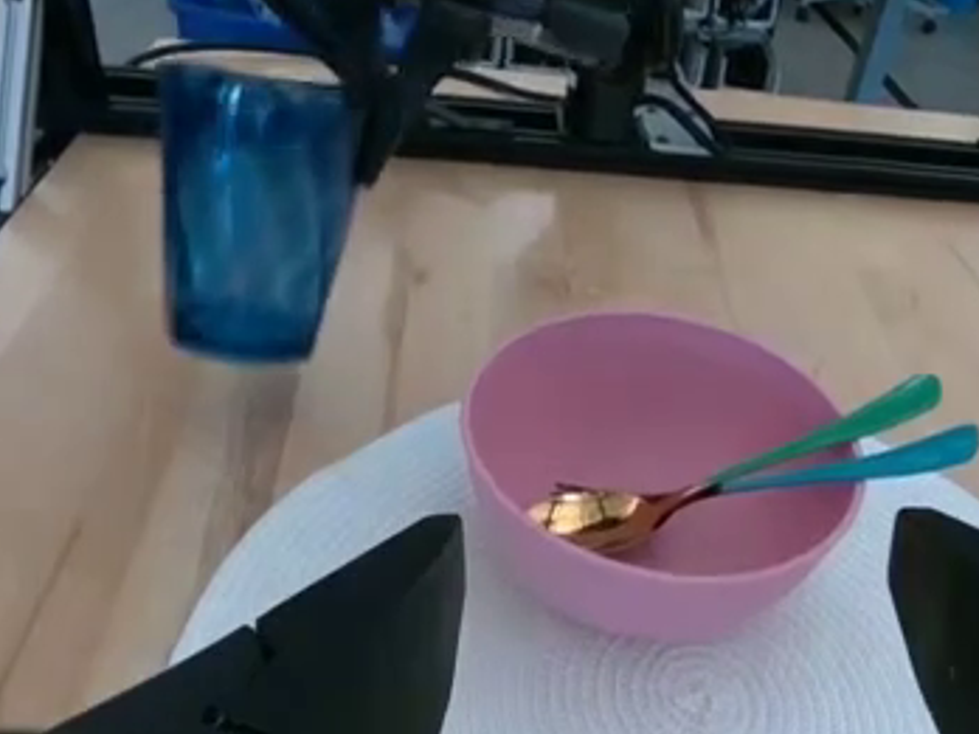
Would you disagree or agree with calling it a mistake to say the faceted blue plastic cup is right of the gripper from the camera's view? Agree.
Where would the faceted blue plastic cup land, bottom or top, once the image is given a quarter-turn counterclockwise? Bottom.
